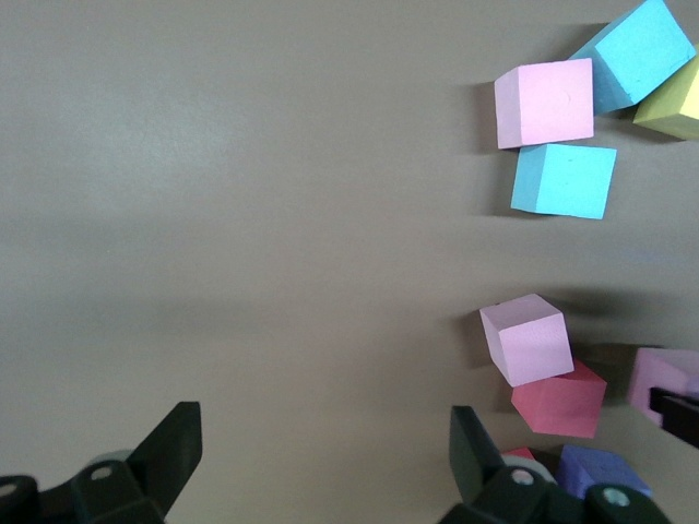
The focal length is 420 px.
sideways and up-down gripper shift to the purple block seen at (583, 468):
Right by 0.253 metres, then down by 0.175 metres
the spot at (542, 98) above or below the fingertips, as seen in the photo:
Above
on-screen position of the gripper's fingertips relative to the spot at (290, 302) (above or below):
Below
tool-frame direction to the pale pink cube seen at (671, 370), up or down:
Down
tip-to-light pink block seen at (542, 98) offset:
Right by 0.165 metres, then up by 0.183 metres, then forward by 0.197 metres
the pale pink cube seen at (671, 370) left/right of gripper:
Right
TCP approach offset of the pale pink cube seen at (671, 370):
0.196 metres
